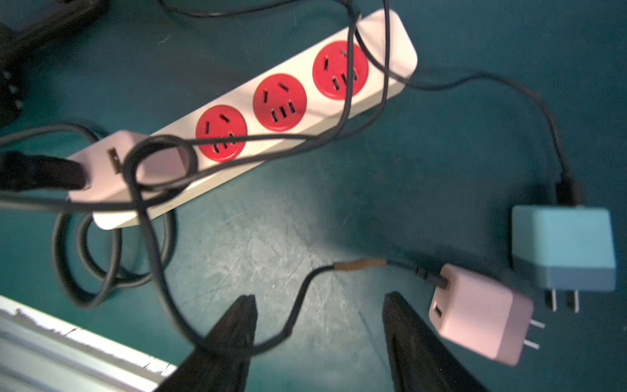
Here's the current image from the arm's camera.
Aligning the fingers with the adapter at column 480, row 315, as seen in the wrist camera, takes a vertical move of 0.041 m down.
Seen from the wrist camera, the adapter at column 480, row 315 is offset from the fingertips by 0.099 m to the right.
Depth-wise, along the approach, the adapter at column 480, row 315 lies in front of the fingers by 0.028 m.
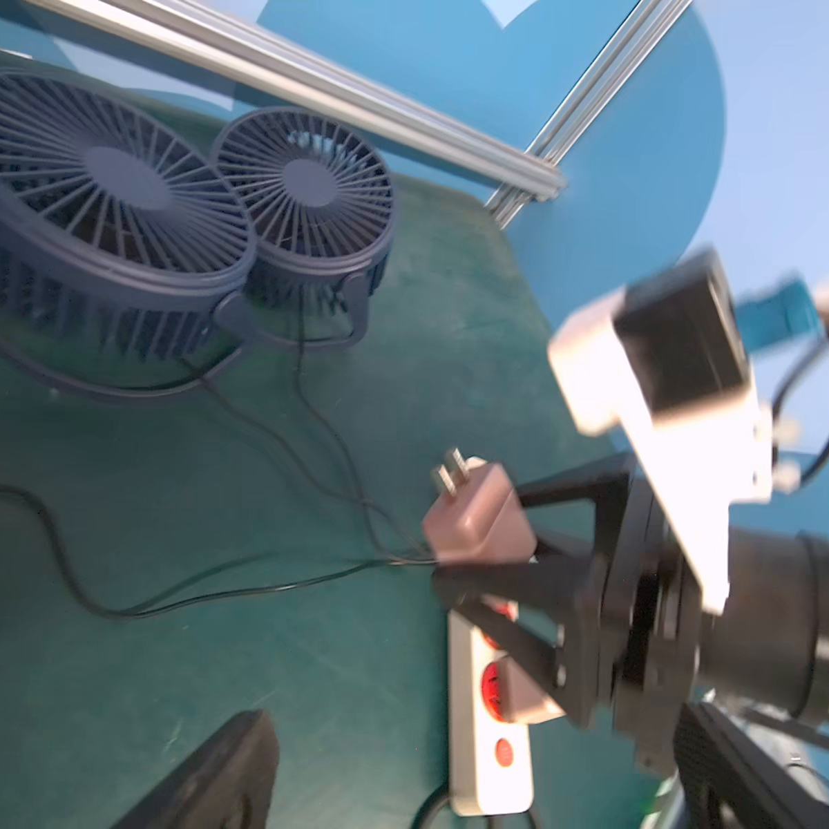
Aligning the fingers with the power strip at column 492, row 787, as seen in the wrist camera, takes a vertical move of 0.223 m down.
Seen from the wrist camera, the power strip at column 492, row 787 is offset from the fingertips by 0.009 m to the right.
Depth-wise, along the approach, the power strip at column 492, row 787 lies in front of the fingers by 0.106 m.
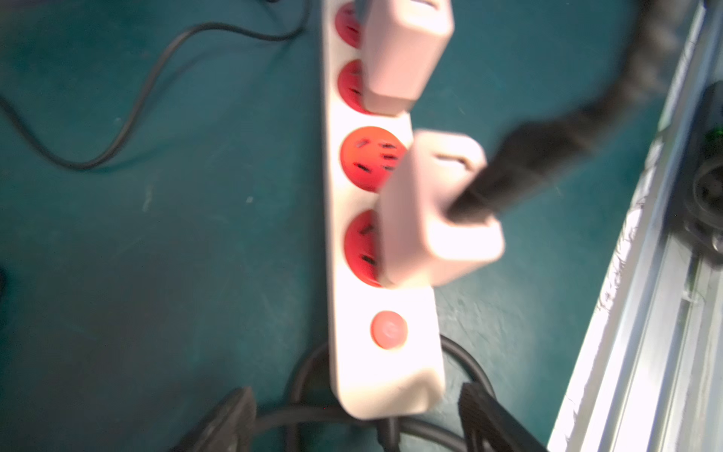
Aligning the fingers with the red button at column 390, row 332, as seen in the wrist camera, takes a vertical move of 0.010 m up.
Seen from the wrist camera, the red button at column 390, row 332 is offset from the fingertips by 0.013 m to the right.
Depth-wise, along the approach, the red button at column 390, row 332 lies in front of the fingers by 0.015 m.
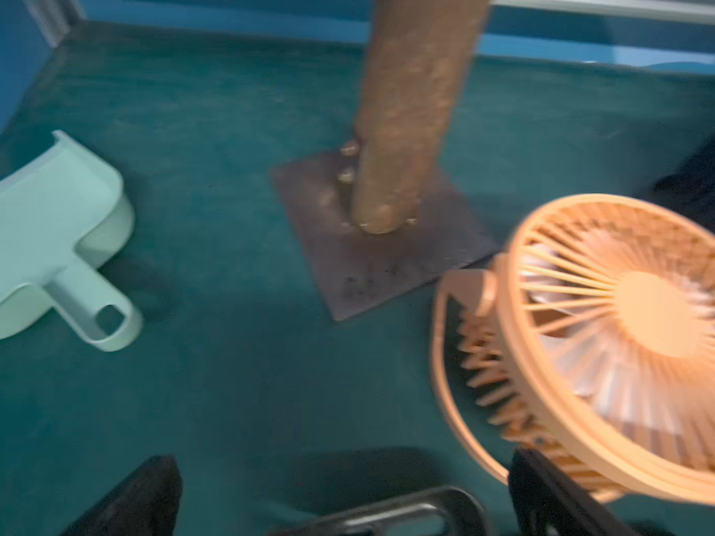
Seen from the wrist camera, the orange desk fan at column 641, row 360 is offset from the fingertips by 0.128 m to the right.
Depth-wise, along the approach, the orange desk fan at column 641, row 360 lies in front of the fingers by 0.051 m.
